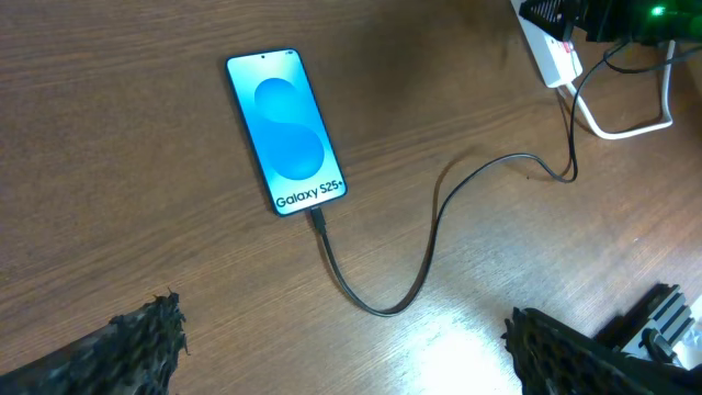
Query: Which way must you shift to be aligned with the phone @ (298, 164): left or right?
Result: left
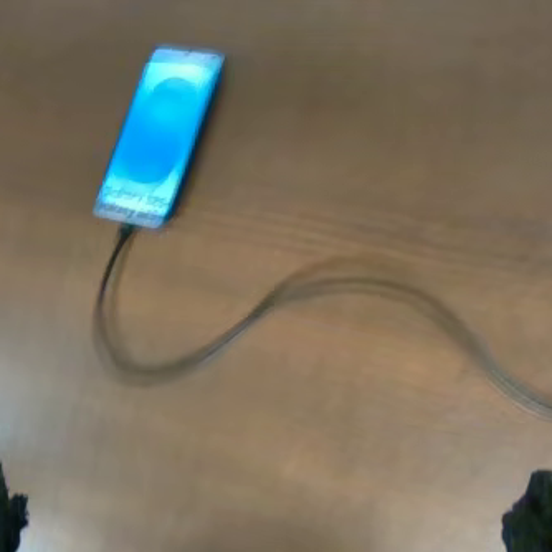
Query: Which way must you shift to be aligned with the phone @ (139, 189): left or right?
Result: left
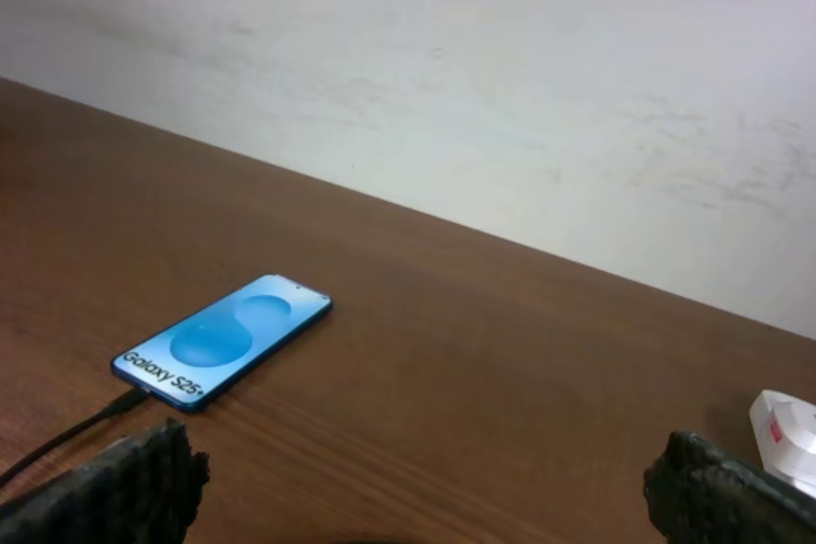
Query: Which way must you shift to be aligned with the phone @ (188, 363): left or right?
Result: left
